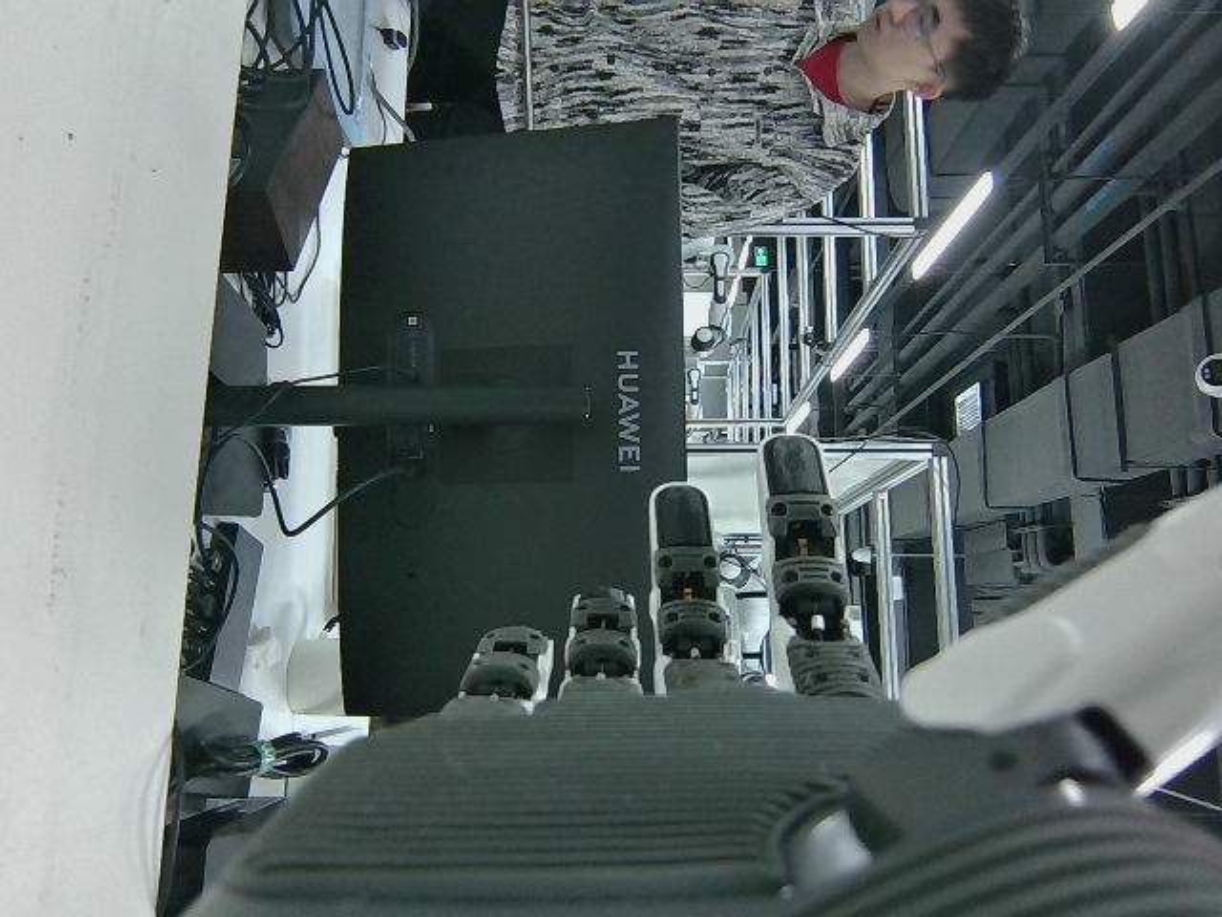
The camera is 0.307 meters above the table.
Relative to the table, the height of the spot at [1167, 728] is 0.354 meters.
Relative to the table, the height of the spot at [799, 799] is 0.321 meters.
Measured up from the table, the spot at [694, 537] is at 0.317 meters.
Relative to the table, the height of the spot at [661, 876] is 0.308 meters.
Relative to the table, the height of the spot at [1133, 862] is 0.344 meters.
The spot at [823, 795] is 0.323 meters above the table.
